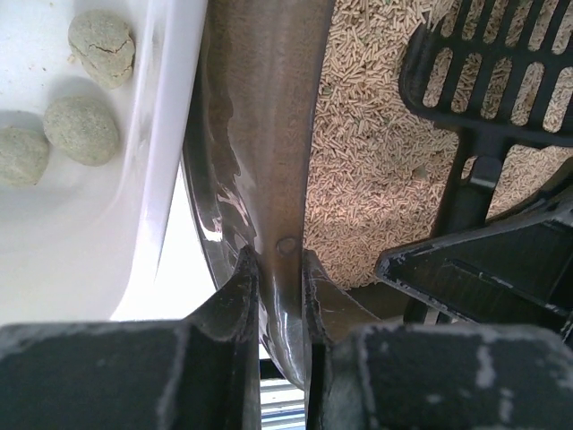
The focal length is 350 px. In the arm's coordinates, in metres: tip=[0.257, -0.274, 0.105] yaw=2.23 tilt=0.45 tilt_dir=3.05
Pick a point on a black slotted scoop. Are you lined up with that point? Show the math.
Black slotted scoop: at (486, 138)
Spot straight below the gripper: (246, 185)
Offset right in the image ≈ 0.106 m
Offset up in the image ≈ 0.038 m
Image right, in the arm's axes = (cos(yaw), sin(yaw)) = (cos(2.23), sin(2.23)) = (-0.612, 0.790)
Image up, in the arm's axes = (-sin(yaw), cos(yaw)) = (-0.790, -0.612)
Move = offset right × image right + offset up × image up = 0.106 × (-0.612, 0.790) + 0.038 × (-0.790, -0.612) = (-0.095, 0.060) m
Target = tip + move = (0.257, -0.274) + (-0.095, 0.060) = (0.162, -0.214) m
Length of the move = √((-0.095)² + 0.060²) = 0.112 m
Lined up (within 0.02 m)? 0.112 ≥ 0.02, so no
